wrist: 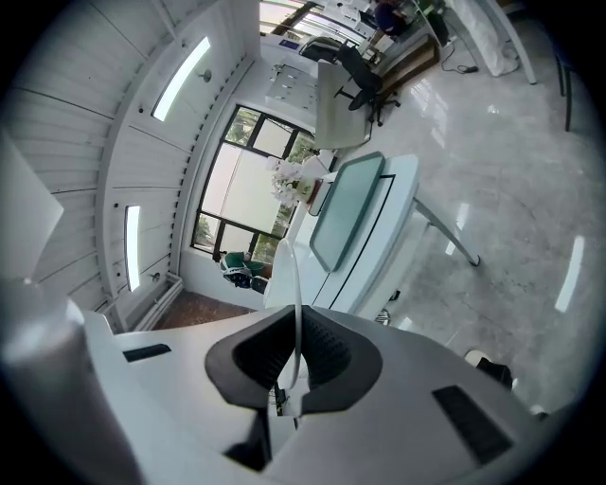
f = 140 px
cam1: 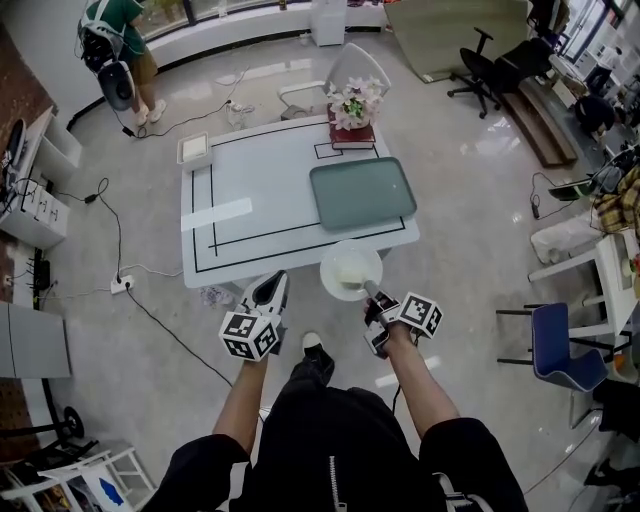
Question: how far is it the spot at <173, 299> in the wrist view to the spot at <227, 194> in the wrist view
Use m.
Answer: Looks like 2.91 m.

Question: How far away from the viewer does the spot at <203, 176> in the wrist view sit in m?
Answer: About 2.66 m.

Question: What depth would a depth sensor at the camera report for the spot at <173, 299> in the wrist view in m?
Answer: Around 2.63 m.

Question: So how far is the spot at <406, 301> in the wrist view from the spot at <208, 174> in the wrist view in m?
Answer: 4.00 m or so.

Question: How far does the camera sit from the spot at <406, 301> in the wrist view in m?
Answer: Maybe 0.80 m.

